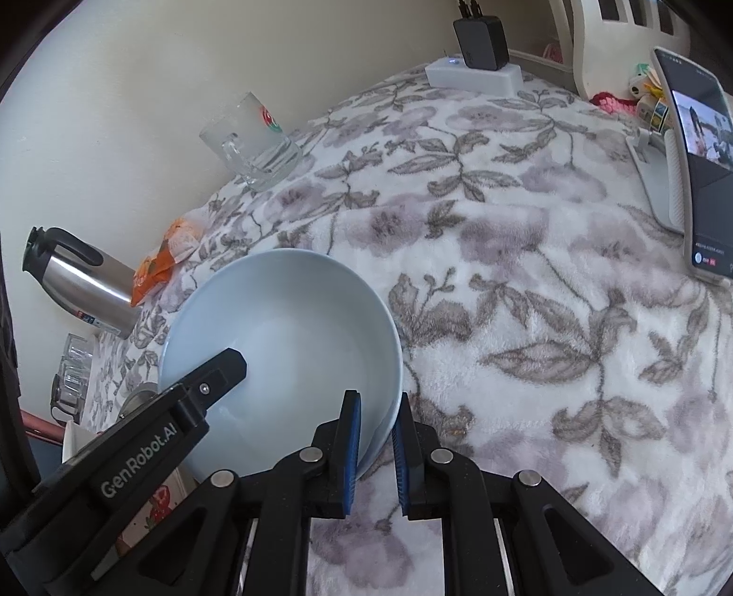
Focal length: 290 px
Who's farther from the camera here, the spot at (524,176) or the spot at (253,133)?

The spot at (253,133).

Length of the straight line joining the spot at (524,176) and the spot at (255,398)? Report lengths in cm.

Around 23.4 cm.

What's the distance from my viewpoint to the spot at (579,362)? Report lengths in cm.

Around 11.6 cm.

What's the distance from my viewpoint to the spot at (526,434)? Report lengths in cm.

Around 11.5 cm.

How far is the spot at (526,434) located from the spot at (297,437)? Report lengths in cm.

Around 11.6 cm.

Camera-to-spot at (297,437) range? Report lengths in cm.

Around 13.2 cm.

What depth does the camera see the spot at (442,287) at? Report lengths in cm.

Around 16.9 cm.

Is the spot at (255,398) less than 10 cm away from where the picture was taken?

No.

